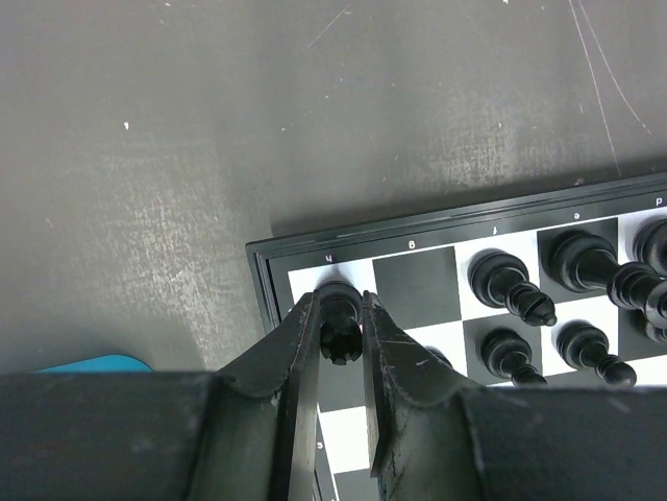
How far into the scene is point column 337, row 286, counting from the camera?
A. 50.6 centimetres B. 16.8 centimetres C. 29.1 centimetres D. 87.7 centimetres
B. 16.8 centimetres
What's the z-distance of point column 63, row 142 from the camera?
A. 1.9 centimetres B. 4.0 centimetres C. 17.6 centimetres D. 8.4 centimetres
C. 17.6 centimetres
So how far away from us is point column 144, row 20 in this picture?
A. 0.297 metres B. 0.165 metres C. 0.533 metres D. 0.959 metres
B. 0.165 metres
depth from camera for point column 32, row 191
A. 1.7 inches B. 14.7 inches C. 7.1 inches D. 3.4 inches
C. 7.1 inches
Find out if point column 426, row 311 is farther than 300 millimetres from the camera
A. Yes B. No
B. No
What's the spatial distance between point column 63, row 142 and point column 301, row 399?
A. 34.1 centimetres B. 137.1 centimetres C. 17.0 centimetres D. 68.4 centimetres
C. 17.0 centimetres
